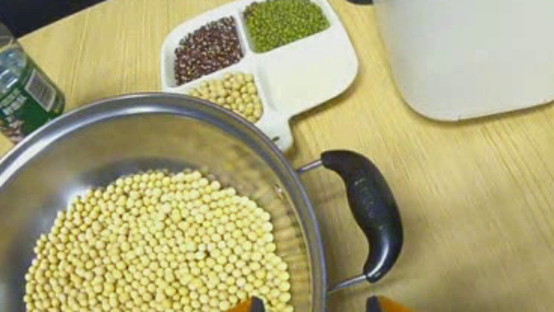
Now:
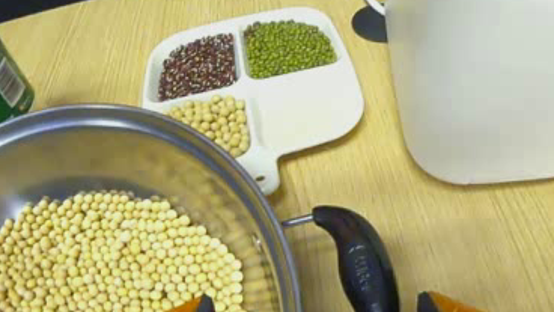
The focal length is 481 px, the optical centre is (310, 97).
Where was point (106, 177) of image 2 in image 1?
[141, 158]
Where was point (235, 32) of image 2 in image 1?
[235, 14]
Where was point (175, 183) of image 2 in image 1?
[204, 153]
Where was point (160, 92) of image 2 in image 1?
[176, 78]
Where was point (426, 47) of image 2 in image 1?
[397, 8]
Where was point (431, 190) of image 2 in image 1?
[427, 129]
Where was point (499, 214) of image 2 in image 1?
[492, 146]
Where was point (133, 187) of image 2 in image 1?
[166, 164]
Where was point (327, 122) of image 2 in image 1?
[328, 82]
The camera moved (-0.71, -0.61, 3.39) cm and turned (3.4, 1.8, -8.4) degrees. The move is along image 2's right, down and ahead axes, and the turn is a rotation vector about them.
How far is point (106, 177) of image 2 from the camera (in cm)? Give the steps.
Match in image 1: (141, 158)
Lens distortion: too large to triangulate
Depth by eye ≈ 23.6 cm
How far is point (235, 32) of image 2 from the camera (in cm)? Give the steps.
Match in image 1: (235, 14)
Lens distortion: too large to triangulate
Depth by eye ≈ 34.5 cm
